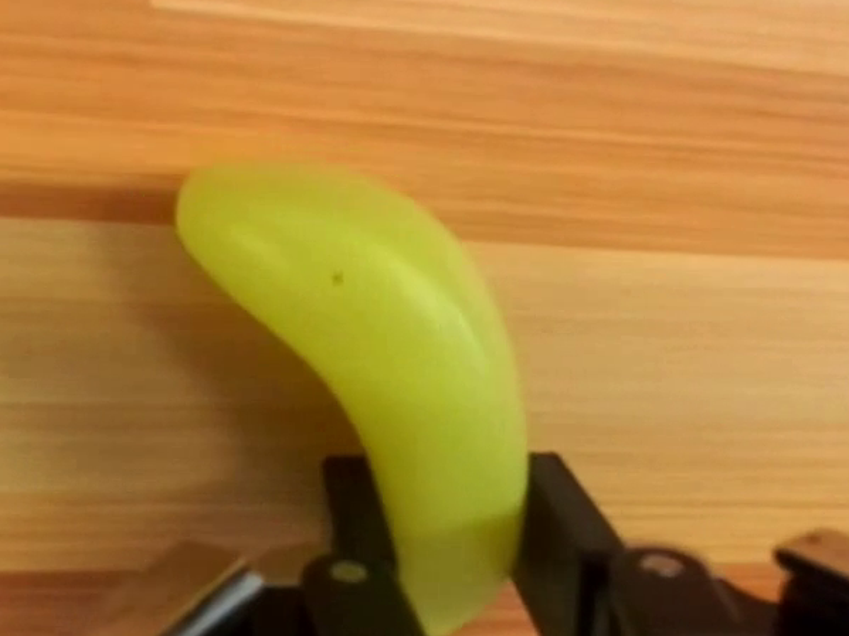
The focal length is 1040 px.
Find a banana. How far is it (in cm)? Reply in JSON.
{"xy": [328, 254], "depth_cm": 13.7}
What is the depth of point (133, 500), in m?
0.177
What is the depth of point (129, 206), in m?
0.159
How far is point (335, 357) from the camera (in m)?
0.144
